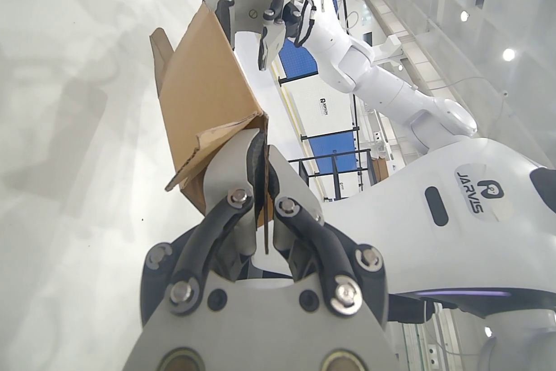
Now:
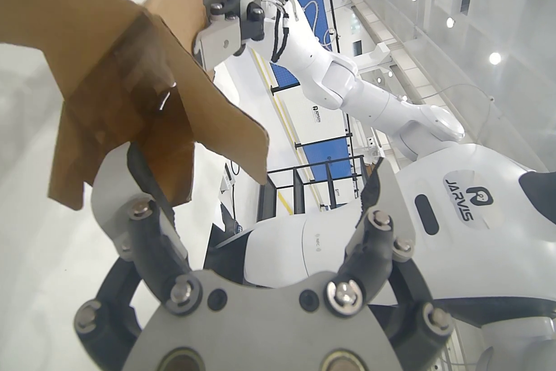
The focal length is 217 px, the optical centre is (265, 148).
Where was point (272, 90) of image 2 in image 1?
[279, 81]
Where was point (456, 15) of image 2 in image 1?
[471, 9]
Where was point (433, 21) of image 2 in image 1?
[447, 14]
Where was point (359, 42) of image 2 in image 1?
[370, 34]
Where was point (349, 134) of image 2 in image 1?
[356, 128]
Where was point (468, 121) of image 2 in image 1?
[477, 118]
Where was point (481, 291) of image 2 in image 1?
[488, 282]
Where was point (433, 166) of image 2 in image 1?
[445, 159]
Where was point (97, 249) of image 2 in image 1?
[117, 228]
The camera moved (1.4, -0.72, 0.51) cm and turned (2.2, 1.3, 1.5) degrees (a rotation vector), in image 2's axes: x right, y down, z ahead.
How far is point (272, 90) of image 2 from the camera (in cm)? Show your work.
Match in image 1: (279, 81)
Lens distortion: small
Without the rotation = (279, 81) rotated by (-2.2, -1.3, -1.5) degrees = (272, 90)
Shift in x = 272 - 272 = 0 px, too small to triangulate
Depth by eye: about 341.9 cm
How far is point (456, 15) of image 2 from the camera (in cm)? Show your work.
Match in image 1: (471, 9)
Lens distortion: too large to triangulate
Depth by eye: about 358.3 cm
